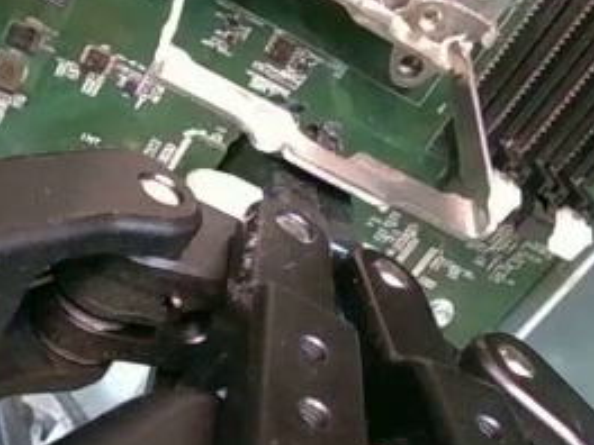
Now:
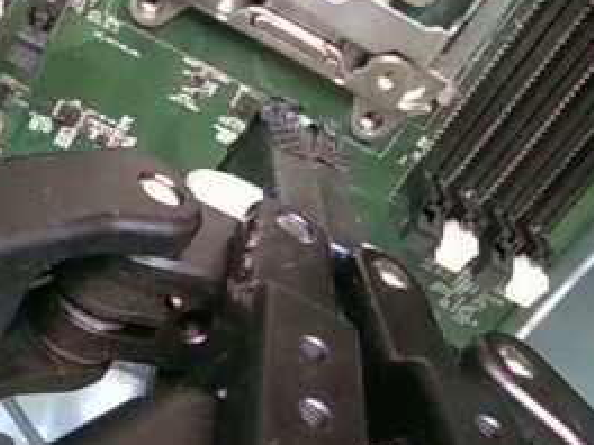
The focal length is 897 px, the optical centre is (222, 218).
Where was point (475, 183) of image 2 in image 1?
[517, 131]
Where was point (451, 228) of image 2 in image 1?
[492, 177]
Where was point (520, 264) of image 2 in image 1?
[563, 215]
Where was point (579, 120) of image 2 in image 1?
out of view
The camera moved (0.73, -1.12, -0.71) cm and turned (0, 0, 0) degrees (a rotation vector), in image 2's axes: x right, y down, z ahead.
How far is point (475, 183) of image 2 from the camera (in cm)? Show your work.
Match in image 1: (517, 131)
Lens distortion: small
With the camera's turn undone = (517, 131) rotated by (0, 0, 0) degrees = (517, 131)
Shift in y = 131 − 183 = -52 px
Pixels from centre = 131 − 218 = -87 px
Depth = (focal length × move down − pixels from centre × move ahead) ÷ shift = (897 × (-1.12) − (-87) × (-0.71)) ÷ (-52) = (-1004.64 − 61.77) ÷ (-52) = -1066.41 ÷ (-52) = 20.5 cm
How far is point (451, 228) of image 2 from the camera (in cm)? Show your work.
Match in image 1: (492, 177)
Lens distortion: small
With the camera's turn undone = (492, 177) rotated by (0, 0, 0) degrees = (492, 177)
Shift in y = 177 − 228 = -51 px
Pixels from centre = 177 − 218 = -41 px
Depth = (focal length × move down − pixels from centre × move ahead) ÷ shift = (897 × (-1.12) − (-41) × (-0.71)) ÷ (-51) = (-1004.64 − 29.11) ÷ (-51) = -1033.75 ÷ (-51) = 20.3 cm
